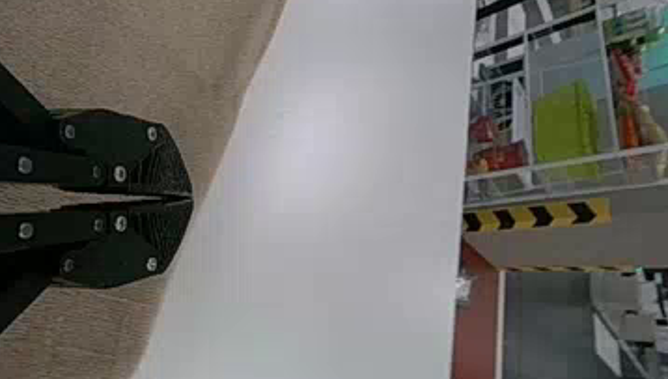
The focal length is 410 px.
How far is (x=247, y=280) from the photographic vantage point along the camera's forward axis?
1.004 feet

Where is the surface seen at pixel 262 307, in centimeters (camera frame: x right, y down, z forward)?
(-5.6, 9.1, 31.2)

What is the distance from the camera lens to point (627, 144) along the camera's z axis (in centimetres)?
139.3

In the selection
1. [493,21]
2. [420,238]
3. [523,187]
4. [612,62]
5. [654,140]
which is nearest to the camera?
[420,238]

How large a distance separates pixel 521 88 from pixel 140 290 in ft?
7.676

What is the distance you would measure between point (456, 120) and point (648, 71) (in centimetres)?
207.1

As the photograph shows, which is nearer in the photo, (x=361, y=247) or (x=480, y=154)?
(x=361, y=247)

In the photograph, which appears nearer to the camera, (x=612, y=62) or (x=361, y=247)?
(x=361, y=247)

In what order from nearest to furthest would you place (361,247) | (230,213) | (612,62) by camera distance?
(230,213) < (361,247) < (612,62)

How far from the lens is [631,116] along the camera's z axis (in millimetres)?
1414

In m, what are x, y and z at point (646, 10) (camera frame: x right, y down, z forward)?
(1.215, -0.697, 1.595)

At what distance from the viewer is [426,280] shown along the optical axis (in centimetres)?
49.5

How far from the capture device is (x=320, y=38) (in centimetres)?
41.6

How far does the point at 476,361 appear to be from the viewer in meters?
2.522

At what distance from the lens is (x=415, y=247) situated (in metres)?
0.491

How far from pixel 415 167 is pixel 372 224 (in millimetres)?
126

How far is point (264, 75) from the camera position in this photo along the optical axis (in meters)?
0.349

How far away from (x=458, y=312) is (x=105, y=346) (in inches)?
96.02

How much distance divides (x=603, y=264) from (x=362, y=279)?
261.6cm

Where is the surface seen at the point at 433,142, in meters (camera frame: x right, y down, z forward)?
(0.139, -0.065, 0.570)

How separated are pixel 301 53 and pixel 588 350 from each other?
5.875 meters

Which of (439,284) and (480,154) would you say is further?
(480,154)

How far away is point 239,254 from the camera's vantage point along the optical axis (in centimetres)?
30.5
